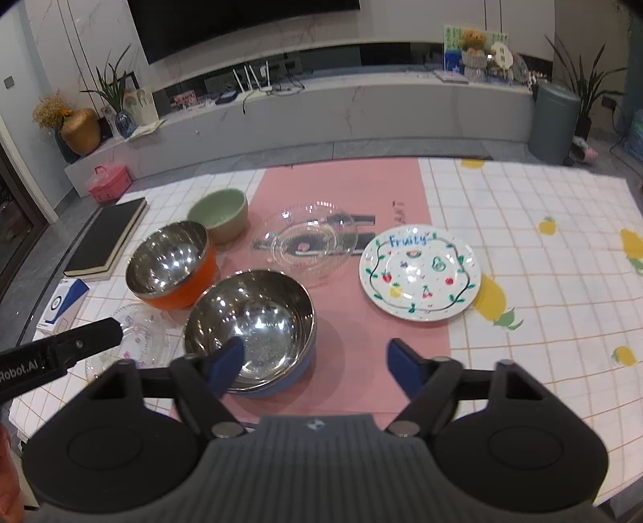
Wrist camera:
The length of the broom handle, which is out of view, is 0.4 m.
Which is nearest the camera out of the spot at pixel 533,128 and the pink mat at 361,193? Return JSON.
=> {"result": "pink mat at 361,193"}
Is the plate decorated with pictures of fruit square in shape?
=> No, it is round.
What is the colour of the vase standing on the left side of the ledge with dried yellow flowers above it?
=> The vase is golden brown.
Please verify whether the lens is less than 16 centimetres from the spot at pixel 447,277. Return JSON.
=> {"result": false}
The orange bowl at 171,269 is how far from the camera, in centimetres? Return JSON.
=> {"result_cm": 37}
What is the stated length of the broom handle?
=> The stated length of the broom handle is 0.4 m.
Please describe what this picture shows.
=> A black gripper with blue tips is held above a surface with a lemon-patterned grid cloth and a pink mat, on which bowls, a decorated plate, clear glassware and a dark notebook are arranged, with a television and plants in the background.
